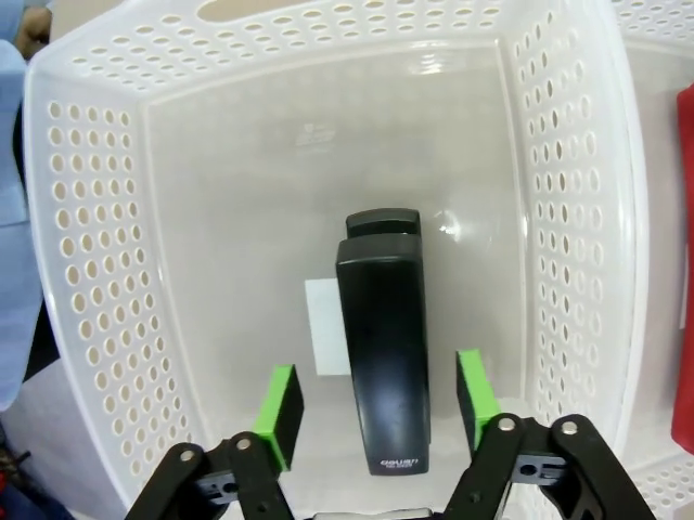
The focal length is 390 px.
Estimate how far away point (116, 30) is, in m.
0.108
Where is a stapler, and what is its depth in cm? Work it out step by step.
Pixel: (381, 348)
Edge pixels: (347, 344), (426, 340)
Size in pixels = √((426 - 347)² + (344 - 340)²) = 79 px
Real size ≈ 2.8 cm
Distance from the camera = focal length · real size / size in pixels = 390 · 2.8 / 79 = 13.8 cm
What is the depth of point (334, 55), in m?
0.162
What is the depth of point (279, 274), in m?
0.188
